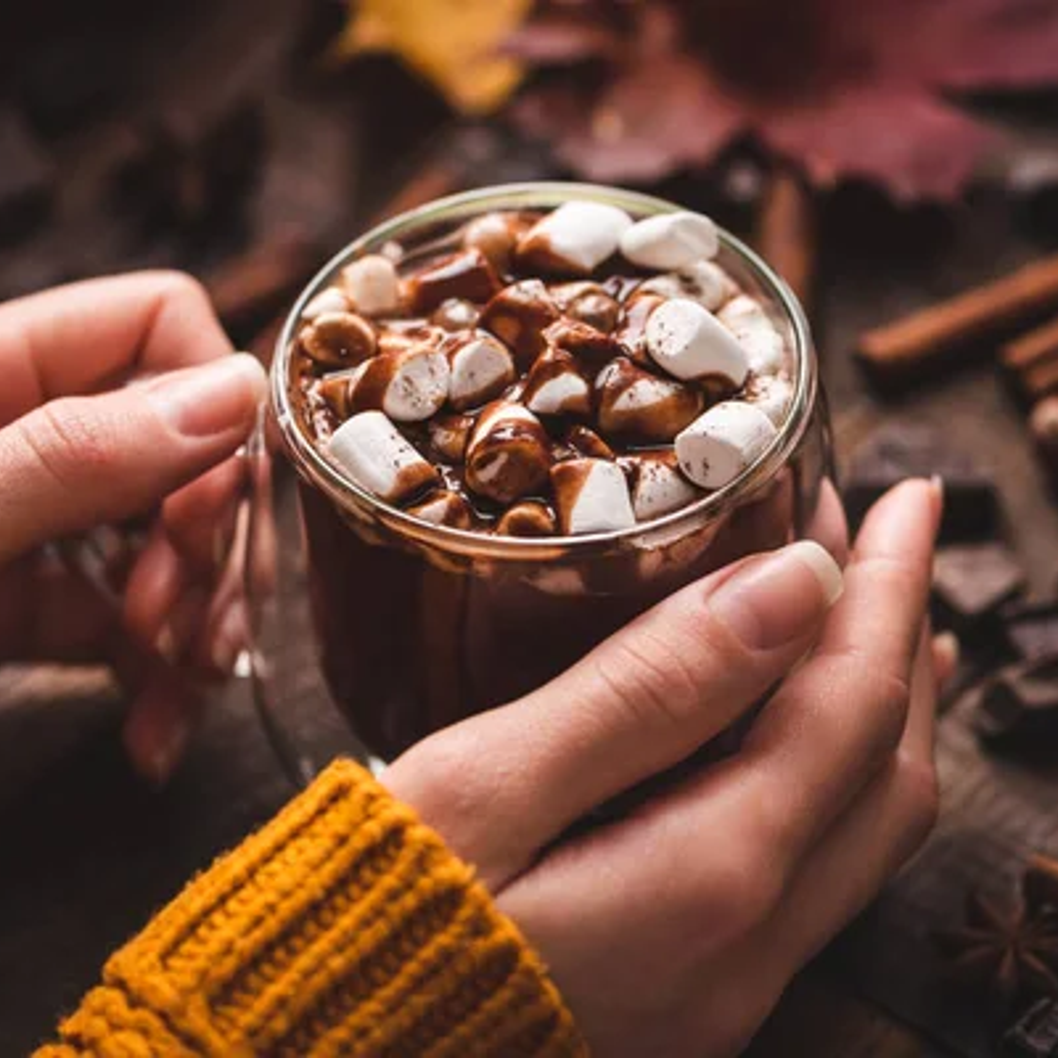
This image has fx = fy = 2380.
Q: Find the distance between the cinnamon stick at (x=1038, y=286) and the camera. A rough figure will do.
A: 50 centimetres
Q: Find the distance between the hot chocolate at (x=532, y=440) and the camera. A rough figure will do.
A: 34 centimetres
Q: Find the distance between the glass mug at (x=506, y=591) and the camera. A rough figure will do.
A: 35 centimetres
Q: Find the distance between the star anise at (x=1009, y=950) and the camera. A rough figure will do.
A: 38 centimetres
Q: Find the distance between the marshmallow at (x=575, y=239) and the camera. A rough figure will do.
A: 37 centimetres
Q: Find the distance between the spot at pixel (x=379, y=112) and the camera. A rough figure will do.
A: 55 centimetres
